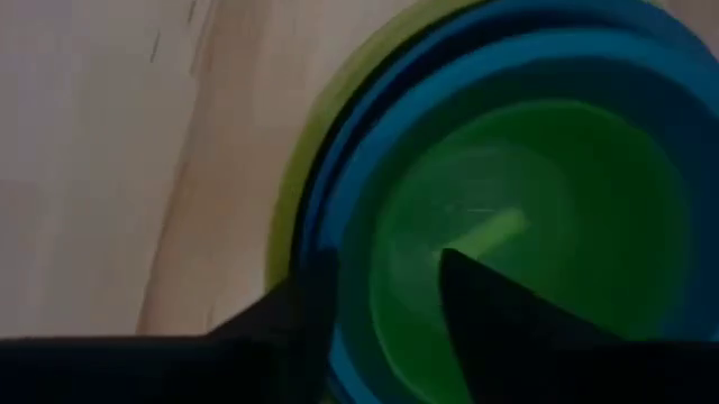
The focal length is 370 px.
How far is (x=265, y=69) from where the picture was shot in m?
0.17

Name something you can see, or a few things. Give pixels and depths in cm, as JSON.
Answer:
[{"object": "small lime green bowl", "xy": [506, 226], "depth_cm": 12.6}]

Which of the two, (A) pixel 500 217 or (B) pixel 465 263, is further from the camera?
(A) pixel 500 217

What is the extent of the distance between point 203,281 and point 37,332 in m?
0.07

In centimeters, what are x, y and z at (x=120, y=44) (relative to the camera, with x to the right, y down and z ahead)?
(-10.3, -6.9, 15.3)

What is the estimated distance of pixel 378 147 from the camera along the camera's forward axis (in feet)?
0.32

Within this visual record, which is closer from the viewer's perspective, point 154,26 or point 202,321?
point 154,26

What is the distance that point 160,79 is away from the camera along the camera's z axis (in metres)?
0.16

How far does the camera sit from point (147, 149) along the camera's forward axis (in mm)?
162

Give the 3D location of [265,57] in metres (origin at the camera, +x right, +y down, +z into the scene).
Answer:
(-0.045, -0.069, 0.169)

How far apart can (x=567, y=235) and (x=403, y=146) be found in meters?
0.07

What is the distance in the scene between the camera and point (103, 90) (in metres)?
0.15

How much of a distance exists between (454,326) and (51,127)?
0.18 metres

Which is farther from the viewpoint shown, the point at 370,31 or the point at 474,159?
the point at 370,31

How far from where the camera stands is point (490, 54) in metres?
0.10

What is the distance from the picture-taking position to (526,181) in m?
0.12

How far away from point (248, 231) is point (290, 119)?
5.8 cm

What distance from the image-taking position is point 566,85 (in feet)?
0.35
